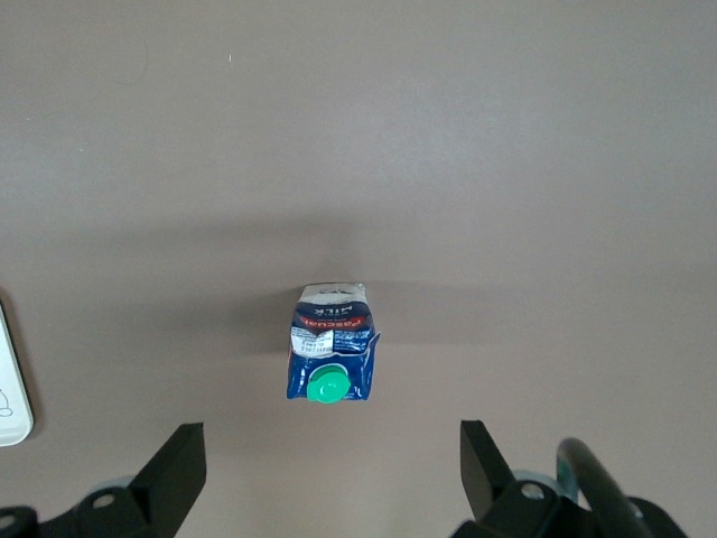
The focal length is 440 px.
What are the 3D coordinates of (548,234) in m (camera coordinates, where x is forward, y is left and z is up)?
(0.533, -0.231, 0.044)

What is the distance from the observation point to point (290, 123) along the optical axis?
1.640 ft

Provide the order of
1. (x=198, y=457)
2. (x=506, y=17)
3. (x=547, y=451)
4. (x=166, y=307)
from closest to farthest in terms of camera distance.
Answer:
(x=198, y=457), (x=506, y=17), (x=166, y=307), (x=547, y=451)

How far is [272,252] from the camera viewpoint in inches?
20.91

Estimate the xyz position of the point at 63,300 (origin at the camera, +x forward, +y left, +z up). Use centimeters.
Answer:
(53.8, 37.3, -3.8)

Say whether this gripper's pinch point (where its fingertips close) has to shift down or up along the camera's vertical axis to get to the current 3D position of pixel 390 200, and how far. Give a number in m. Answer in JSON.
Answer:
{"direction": "up", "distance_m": 0.144}

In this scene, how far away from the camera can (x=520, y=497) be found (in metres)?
0.108

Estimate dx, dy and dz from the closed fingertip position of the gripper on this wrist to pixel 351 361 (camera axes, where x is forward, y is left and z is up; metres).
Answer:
(0.185, -0.003, -0.013)

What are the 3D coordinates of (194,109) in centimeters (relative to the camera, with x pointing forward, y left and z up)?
(49.5, 19.1, 18.5)

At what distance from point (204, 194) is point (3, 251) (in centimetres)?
25.8

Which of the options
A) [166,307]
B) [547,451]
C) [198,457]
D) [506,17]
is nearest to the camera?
[198,457]

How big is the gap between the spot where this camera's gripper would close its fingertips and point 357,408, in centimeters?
43.1

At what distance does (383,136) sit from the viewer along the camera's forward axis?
0.505m

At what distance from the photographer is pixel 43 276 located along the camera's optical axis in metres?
0.531

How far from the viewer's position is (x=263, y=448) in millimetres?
587

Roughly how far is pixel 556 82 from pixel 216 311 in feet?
1.604

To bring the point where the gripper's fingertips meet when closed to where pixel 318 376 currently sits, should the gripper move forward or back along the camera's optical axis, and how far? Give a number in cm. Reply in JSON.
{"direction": "forward", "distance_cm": 17.9}

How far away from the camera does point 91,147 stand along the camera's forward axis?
50.1cm

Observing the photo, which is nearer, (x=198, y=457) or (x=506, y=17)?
(x=198, y=457)

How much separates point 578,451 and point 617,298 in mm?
420

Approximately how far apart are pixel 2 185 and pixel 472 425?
1.989 feet

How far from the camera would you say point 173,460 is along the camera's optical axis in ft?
0.407

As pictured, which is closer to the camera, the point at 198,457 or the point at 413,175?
the point at 198,457

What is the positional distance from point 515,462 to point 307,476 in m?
0.290

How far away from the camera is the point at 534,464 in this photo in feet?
1.971

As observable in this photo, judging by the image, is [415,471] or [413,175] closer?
[413,175]

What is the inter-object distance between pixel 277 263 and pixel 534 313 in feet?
1.090
